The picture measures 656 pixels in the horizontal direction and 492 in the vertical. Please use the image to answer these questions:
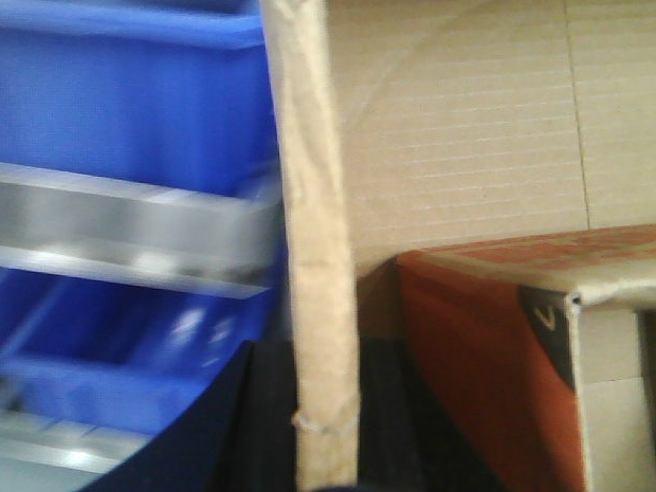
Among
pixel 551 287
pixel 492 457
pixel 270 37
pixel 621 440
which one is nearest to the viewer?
pixel 270 37

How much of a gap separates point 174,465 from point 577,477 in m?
0.091

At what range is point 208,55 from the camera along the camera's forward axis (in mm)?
360

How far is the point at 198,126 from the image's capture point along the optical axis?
411 millimetres

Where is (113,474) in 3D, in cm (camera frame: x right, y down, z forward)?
(-2.7, 2.9, 6.7)

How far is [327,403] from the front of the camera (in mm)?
75

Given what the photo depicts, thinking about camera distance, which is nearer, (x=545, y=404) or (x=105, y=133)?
(x=545, y=404)

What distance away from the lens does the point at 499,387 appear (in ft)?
0.422

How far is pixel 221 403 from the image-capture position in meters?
0.085

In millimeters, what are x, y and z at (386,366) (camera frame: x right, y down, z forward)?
(10, 21, 94)

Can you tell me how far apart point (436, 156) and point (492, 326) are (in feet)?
0.475

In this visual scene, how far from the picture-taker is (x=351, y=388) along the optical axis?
0.077 m

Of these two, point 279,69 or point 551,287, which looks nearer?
point 279,69

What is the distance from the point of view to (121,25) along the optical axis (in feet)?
1.158

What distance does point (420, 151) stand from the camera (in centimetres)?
25.5

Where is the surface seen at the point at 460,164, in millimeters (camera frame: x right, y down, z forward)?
(66, -41, 260)

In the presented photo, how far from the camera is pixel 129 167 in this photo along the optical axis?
0.443 metres

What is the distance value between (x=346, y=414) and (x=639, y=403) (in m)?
0.237

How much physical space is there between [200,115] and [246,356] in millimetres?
339

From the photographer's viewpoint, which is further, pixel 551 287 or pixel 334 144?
pixel 551 287

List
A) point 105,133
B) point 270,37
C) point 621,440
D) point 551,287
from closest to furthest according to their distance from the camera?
point 270,37, point 551,287, point 621,440, point 105,133

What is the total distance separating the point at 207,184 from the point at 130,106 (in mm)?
88

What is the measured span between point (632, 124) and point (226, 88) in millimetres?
263
